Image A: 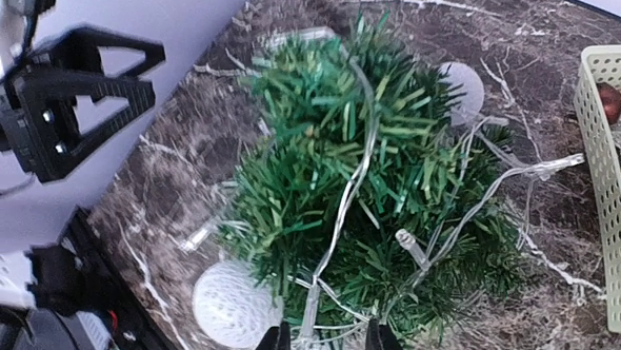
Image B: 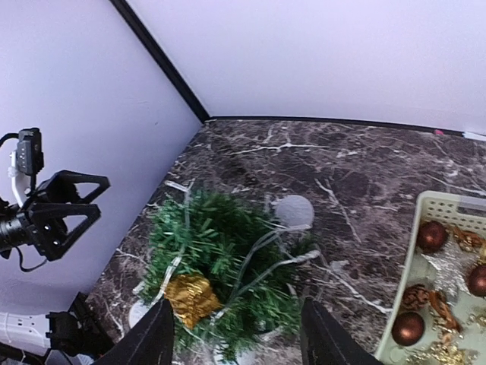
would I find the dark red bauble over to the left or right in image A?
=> Right
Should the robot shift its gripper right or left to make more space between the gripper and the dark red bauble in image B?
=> Left
